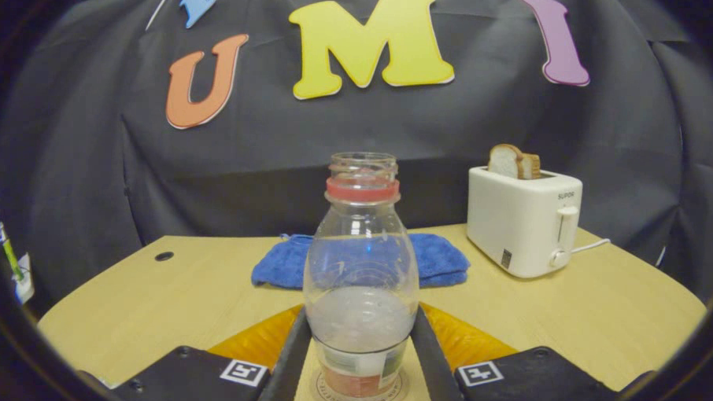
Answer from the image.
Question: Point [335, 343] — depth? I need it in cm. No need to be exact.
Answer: 10 centimetres

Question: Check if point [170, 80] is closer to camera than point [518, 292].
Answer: no

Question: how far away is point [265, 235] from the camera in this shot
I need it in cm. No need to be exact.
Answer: 63 centimetres

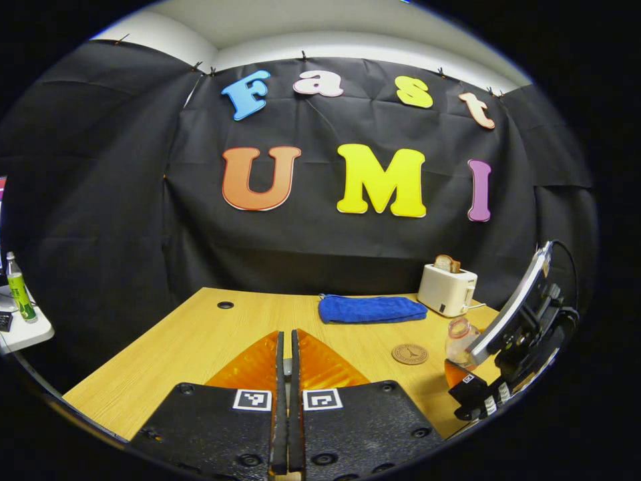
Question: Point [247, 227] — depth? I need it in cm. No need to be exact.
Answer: 74 centimetres

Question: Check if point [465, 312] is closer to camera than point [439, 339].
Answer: no

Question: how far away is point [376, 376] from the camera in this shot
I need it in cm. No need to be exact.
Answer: 32 centimetres

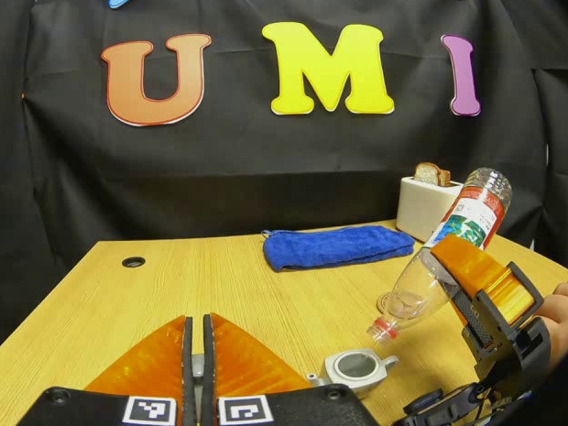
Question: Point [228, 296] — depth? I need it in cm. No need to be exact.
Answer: 48 centimetres

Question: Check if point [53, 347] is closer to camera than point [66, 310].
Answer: yes

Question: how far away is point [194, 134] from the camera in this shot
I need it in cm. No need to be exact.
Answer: 69 centimetres

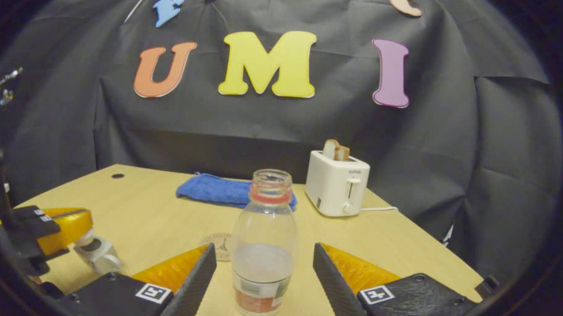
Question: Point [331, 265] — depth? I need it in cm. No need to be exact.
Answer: 11 centimetres

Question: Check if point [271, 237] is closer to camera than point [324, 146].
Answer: yes

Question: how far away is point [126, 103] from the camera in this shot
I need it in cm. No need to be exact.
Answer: 72 centimetres

